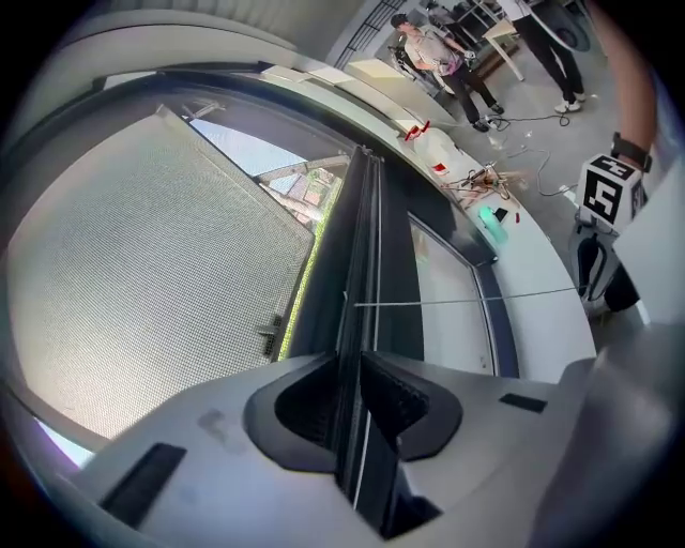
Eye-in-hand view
How much extra depth does the surface at 465,169 have over the surface at 227,293?
A. 183 mm
B. 510 mm
C. 306 mm
B
Taking 500 mm as the threshold, is the surface at 196,304 beyond it from the camera?
A. Yes
B. No
B
What is the range offset of the surface at 230,140 behind the surface at 313,310?
A. 112 mm
B. 229 mm
B
Identify the one closer to the camera: the surface at 215,373 or the surface at 267,294.
A. the surface at 267,294
B. the surface at 215,373
B
How far is the surface at 230,140 away from the surface at 465,169?
A. 1330 mm
B. 754 mm
C. 427 mm
D. 242 mm
A
